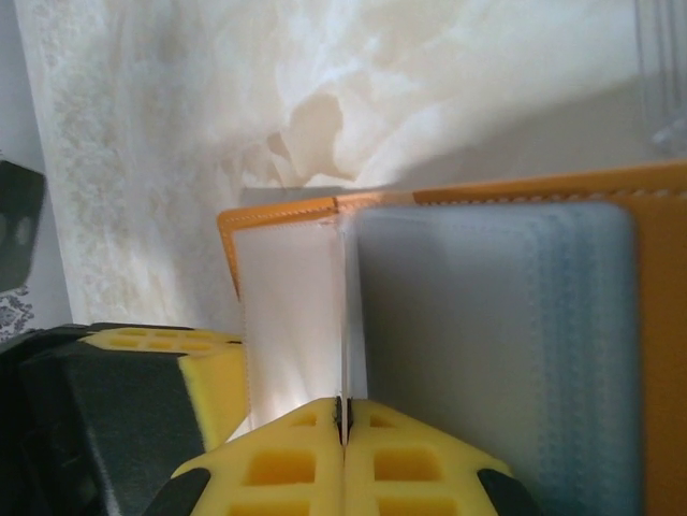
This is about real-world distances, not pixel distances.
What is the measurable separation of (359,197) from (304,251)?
0.023 metres

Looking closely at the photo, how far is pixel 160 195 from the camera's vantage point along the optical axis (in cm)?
23.6

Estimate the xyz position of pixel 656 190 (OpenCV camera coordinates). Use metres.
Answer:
(0.048, -0.011, 0.064)

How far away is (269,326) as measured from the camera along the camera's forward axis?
0.462ft

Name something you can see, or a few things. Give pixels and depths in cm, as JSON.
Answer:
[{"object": "marbled worktop", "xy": [193, 129], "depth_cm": 19.2}, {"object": "open card holder", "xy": [483, 312], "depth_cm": 7.8}]

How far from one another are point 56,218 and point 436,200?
55.6cm

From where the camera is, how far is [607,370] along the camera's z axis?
0.064 m

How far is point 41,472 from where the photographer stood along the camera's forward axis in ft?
0.417

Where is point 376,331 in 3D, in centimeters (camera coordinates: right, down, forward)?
(0.8, 1.8, 10.9)

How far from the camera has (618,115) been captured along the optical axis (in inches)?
2.80

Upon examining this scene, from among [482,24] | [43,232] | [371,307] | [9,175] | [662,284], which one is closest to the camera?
[662,284]

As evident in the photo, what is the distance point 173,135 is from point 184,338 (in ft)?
0.352

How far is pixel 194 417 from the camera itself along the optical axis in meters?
0.133

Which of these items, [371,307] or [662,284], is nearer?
[662,284]

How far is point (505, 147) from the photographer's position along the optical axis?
8.7 cm

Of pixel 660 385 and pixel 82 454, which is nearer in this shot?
pixel 660 385

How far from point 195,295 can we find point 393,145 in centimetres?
15.3

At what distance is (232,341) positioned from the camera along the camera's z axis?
0.531 feet
